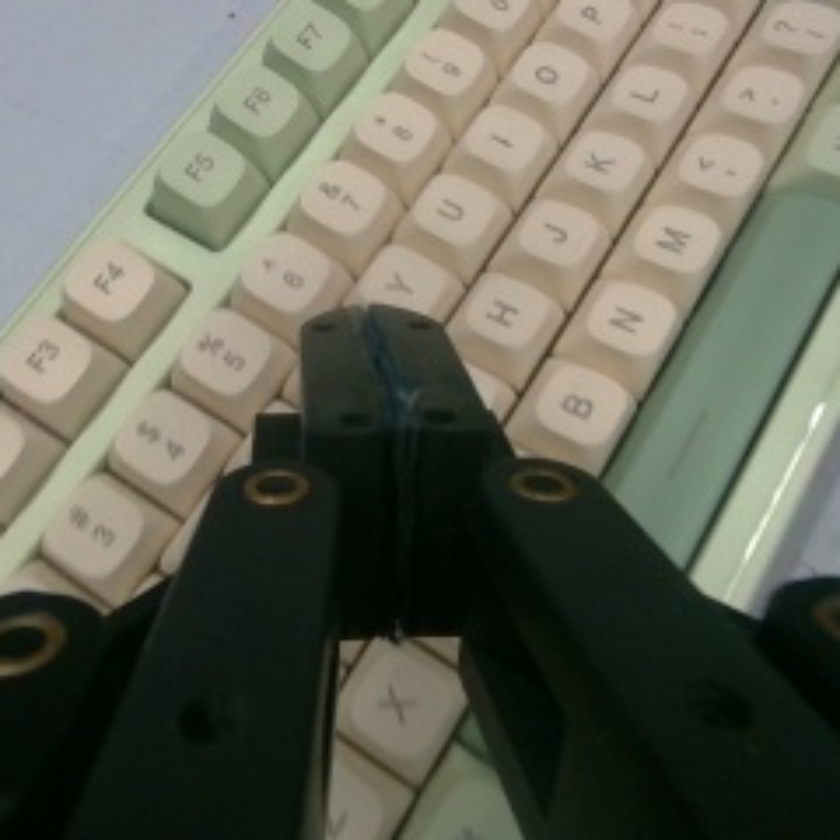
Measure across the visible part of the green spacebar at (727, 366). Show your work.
Physical size ≈ 1.7 cm
Endpoints: (681, 343), (775, 391)
Size in pixels = √((775 - 681)² + (391 - 343)²) = 106 px
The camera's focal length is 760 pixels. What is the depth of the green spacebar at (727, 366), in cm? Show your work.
Distance from the camera = focal length · physical size / size in pixels = 760 · 1.7 / 106 = 12.2 cm
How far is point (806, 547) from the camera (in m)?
0.142
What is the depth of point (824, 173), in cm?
13.9
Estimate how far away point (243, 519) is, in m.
0.074
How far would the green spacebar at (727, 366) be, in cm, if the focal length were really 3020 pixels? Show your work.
Distance from the camera = focal length · physical size / size in pixels = 3020 · 1.7 / 106 = 48.4 cm
